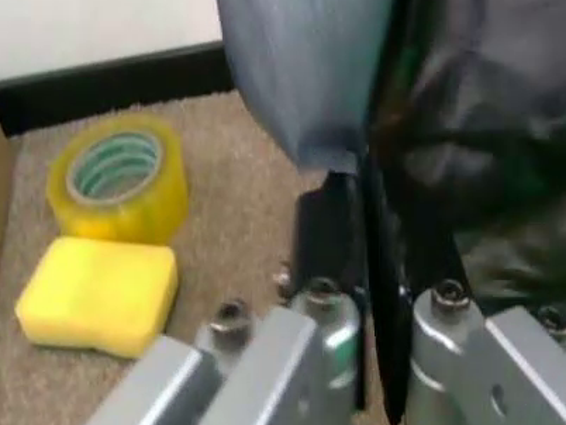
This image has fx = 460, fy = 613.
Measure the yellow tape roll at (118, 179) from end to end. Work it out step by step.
Actual size ~ 12.2 cm
Opposite edges: (48, 179), (185, 179)
Size in the image = 185 - 48 = 137 px
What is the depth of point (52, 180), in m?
0.41
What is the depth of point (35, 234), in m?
0.43
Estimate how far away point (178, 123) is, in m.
0.54
